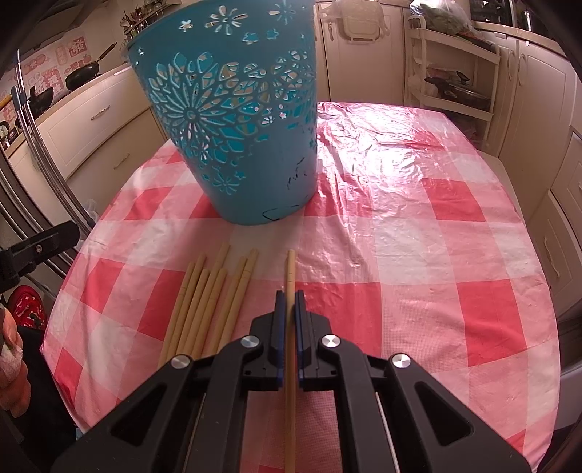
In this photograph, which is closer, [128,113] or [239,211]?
[239,211]

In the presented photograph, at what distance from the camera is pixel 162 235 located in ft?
0.618

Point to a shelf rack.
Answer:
[458,69]

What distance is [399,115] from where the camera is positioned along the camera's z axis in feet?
0.905

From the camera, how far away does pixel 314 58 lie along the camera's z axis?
0.104 meters

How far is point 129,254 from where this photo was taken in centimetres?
18.0

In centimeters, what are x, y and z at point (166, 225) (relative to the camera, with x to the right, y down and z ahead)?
(-12.3, -1.8, 19.7)

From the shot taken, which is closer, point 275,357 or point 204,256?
point 275,357

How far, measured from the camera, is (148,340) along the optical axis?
12.4 cm

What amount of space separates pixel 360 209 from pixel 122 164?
1.367 m

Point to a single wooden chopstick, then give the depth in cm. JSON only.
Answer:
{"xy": [290, 269], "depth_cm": 14.2}

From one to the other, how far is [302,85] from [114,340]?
8.80 inches

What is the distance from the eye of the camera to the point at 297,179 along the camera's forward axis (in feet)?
0.512

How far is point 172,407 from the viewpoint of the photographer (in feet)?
0.148

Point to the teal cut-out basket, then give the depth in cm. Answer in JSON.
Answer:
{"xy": [233, 120], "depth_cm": 10.3}

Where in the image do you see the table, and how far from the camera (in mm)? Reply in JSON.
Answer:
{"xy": [455, 254], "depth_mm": 129}

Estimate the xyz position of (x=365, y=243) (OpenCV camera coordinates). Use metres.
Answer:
(0.051, 0.000, 0.149)

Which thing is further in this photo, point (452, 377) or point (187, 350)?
point (187, 350)

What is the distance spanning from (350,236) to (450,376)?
0.377ft

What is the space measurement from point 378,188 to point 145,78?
19.4 cm

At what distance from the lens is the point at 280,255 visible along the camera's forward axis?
154mm
